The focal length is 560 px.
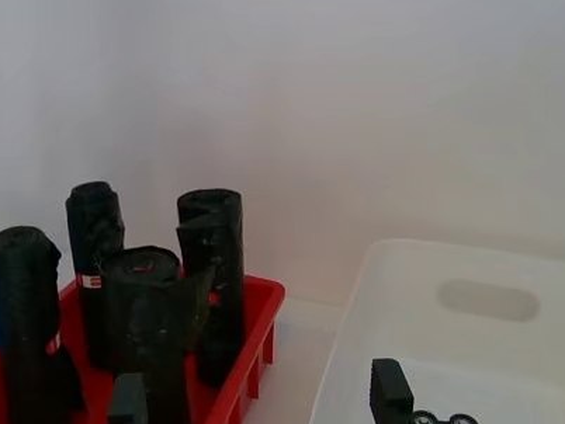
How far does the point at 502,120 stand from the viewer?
46.1 cm

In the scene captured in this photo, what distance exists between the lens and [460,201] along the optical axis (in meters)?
0.497

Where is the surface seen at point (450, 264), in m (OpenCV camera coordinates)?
(0.134, 0.042, 0.455)

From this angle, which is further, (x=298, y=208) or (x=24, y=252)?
(x=298, y=208)

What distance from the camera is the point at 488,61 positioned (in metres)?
0.447

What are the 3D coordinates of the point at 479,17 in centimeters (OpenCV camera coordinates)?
(15.2, -15.1, 43.7)

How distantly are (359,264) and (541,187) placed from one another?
0.576 ft

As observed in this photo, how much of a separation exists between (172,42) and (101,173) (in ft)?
0.554

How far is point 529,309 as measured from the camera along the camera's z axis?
44.5cm

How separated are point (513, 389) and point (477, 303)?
7.3 centimetres

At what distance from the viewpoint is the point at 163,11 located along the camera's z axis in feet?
1.658

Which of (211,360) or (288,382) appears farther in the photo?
(288,382)

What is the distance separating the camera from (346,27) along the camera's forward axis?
467 mm

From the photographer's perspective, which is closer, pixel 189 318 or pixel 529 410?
pixel 189 318

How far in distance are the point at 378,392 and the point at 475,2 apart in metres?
0.370

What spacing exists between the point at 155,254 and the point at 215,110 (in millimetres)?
243

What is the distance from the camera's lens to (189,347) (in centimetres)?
32.1

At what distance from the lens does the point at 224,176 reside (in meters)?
0.553

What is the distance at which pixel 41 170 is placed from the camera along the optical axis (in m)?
0.613

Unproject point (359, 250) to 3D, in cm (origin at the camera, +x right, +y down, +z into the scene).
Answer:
(7.4, 3.8, 54.5)

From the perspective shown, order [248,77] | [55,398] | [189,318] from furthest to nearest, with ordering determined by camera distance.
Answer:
[248,77] > [55,398] > [189,318]

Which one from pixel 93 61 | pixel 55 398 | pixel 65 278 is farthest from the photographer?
pixel 65 278

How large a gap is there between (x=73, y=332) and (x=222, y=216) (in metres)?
0.174
